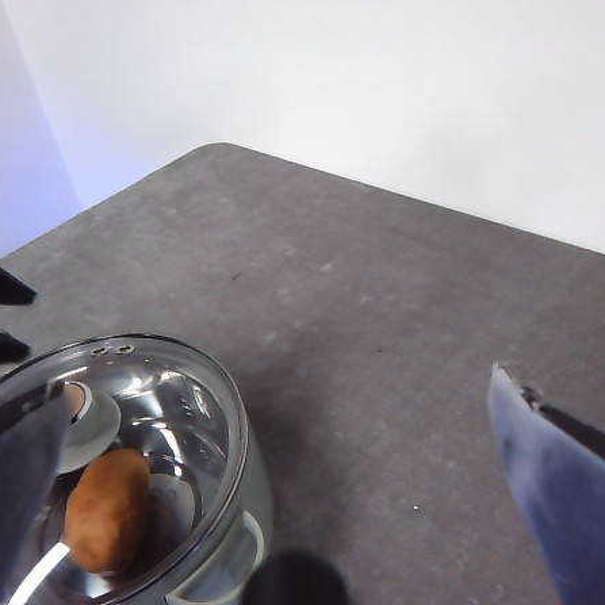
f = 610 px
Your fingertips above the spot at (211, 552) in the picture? yes
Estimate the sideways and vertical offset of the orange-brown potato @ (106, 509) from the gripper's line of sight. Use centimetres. left 12.8 centimeters; down 24.3 centimeters
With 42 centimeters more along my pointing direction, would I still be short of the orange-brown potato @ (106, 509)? no
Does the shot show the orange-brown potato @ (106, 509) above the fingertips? no
